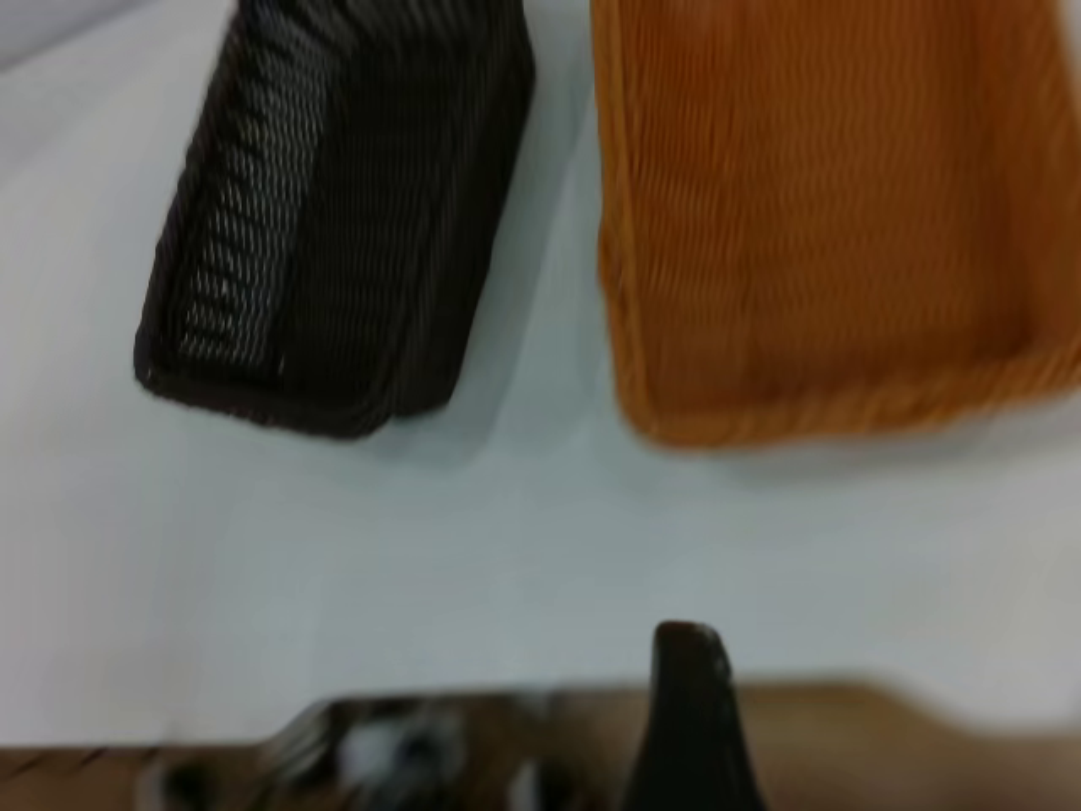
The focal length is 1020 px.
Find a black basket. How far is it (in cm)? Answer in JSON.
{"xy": [338, 220], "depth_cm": 66.9}
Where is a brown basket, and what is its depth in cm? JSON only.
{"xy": [828, 203], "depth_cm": 50.3}
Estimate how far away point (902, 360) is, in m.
0.467
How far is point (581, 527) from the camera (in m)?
0.541
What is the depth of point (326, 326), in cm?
65.5
